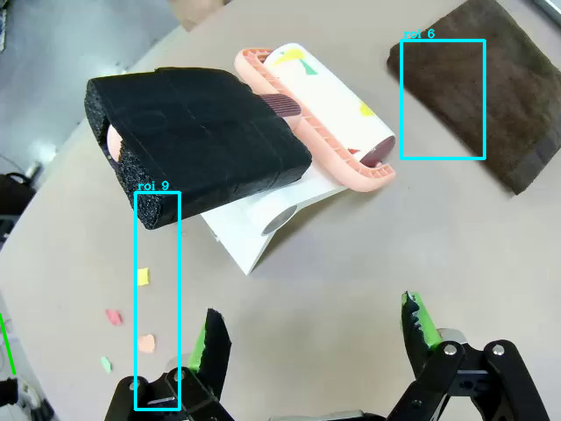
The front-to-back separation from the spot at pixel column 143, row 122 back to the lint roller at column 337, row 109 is 8 centimetres.
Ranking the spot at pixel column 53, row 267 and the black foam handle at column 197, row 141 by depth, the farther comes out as the spot at pixel column 53, row 267.
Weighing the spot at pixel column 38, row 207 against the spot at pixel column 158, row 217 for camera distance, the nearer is the spot at pixel column 158, row 217.
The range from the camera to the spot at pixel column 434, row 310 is 22 centimetres.
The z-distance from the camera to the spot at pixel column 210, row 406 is 8 centimetres.
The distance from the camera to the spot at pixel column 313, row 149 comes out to 17 centimetres.
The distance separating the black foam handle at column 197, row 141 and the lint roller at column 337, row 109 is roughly 10 centimetres.
